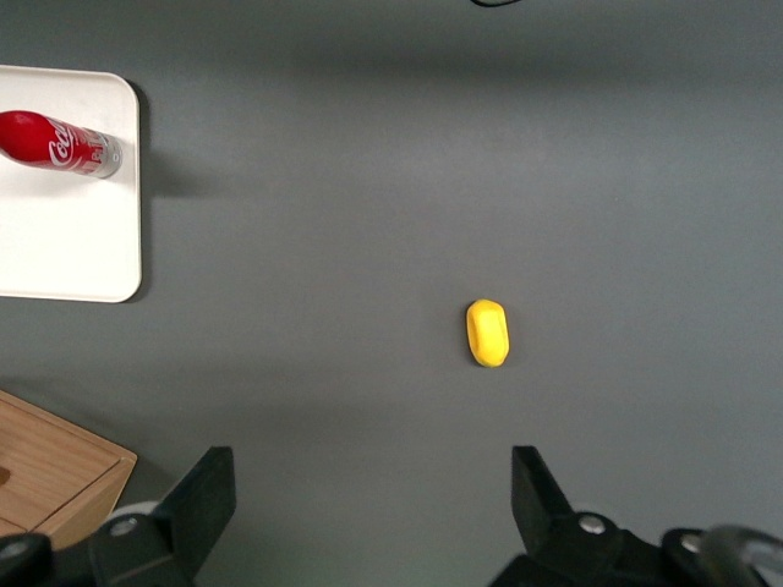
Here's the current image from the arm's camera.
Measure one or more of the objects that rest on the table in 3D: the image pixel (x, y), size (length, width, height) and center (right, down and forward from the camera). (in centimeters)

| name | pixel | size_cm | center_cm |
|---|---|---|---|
| yellow oval object | [487, 333] | [7.7, 4.4, 4.7] | [11.2, 4.5, 56.2] |

